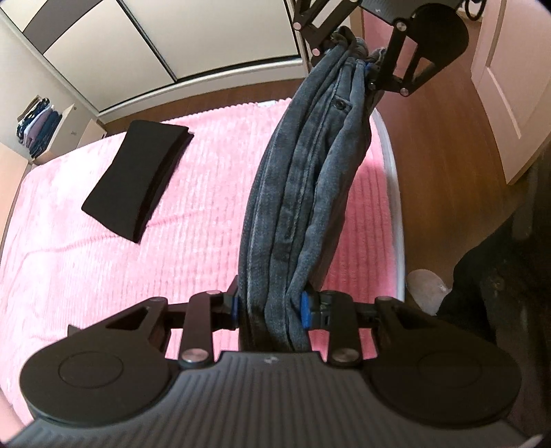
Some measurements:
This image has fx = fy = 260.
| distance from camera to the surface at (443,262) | 0.94 m. |
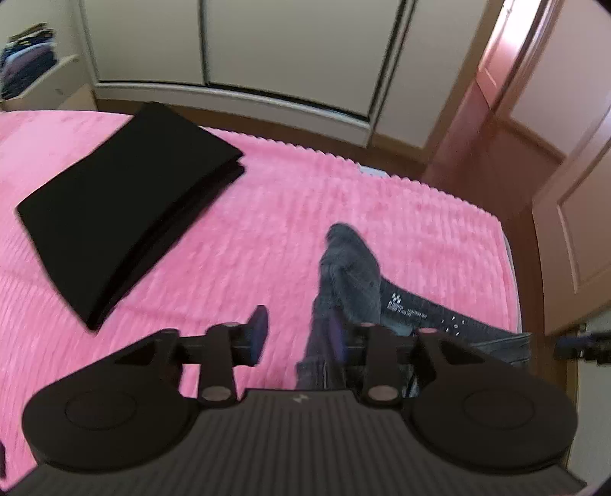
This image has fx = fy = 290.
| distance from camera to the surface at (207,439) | 0.04 m. |
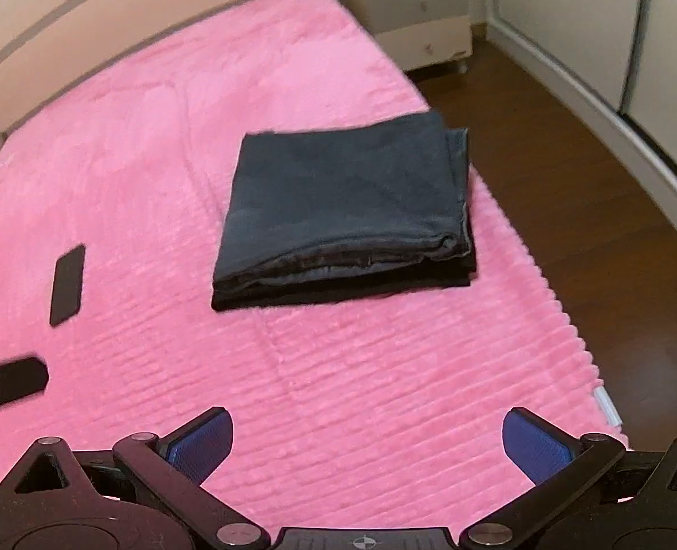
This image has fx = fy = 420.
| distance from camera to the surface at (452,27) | 1.36 m. |
